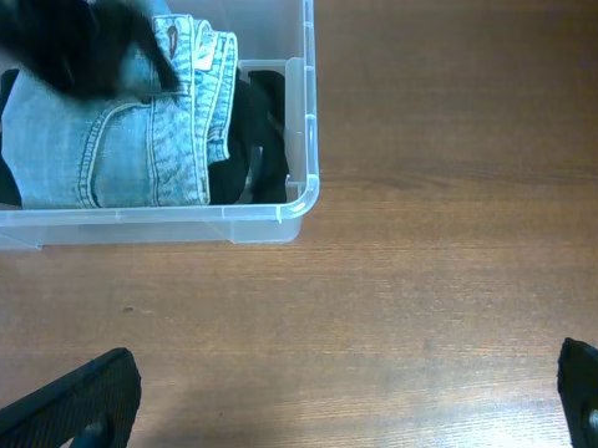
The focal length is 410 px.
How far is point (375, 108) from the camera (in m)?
0.508
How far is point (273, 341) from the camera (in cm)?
40.8
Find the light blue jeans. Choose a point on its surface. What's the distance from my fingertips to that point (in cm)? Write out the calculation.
Where the fingertips would meet: at (329, 370), depth ≈ 9.5 cm
Light blue jeans: at (122, 153), depth ≈ 34.6 cm
Ahead = object depth - fingertip depth = 34.6 - 9.5 = 25.1 cm
Right of the fingertips ≈ -17.8 cm
Down from the fingertips ≈ -9.4 cm
Straight-line distance = √(ahead² + right² + down²) = √(25.1² + (-17.8)² + (-9.4)²) = 32.2 cm
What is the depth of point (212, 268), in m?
0.431
